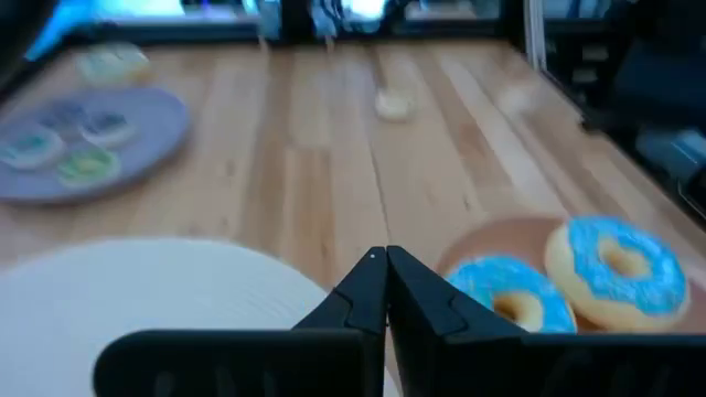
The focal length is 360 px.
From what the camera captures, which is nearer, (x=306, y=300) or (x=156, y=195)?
(x=306, y=300)

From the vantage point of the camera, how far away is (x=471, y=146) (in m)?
0.397

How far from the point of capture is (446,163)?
372mm

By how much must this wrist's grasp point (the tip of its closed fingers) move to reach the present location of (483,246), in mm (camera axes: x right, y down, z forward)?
(86, 14, 157)

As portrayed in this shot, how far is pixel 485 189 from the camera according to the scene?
344 mm

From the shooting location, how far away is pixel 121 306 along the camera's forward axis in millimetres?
245

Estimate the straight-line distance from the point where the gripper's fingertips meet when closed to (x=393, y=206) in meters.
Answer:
0.216

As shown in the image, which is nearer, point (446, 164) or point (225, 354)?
point (225, 354)

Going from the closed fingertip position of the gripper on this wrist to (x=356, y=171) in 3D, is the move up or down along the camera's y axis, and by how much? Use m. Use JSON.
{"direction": "up", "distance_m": 0.050}

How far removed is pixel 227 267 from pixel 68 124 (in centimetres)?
28.1

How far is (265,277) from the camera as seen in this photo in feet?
0.866

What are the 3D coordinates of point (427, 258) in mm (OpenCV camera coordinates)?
(57, 44, 282)

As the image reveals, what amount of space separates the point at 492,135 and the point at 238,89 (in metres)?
0.333

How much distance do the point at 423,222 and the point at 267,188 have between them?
0.486 ft

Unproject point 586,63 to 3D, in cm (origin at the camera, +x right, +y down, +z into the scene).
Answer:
(43.4, -26.2, 66.4)

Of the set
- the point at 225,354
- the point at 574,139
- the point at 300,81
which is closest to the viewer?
the point at 225,354

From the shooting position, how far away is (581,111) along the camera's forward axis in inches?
17.95

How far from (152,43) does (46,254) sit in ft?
1.447

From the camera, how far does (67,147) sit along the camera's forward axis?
36.7cm

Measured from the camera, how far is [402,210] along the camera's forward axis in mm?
322

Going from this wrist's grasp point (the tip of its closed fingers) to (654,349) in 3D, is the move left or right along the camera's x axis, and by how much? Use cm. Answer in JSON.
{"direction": "right", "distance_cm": 1.9}

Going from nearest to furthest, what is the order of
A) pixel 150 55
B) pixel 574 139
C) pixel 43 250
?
pixel 43 250 < pixel 574 139 < pixel 150 55

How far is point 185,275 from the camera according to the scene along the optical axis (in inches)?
10.41

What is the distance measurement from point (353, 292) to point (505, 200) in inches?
11.69

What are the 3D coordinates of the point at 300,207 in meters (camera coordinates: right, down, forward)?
(-0.049, 0.005, 0.322)

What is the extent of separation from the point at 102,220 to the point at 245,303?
0.536ft

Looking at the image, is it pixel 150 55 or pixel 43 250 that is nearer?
pixel 43 250
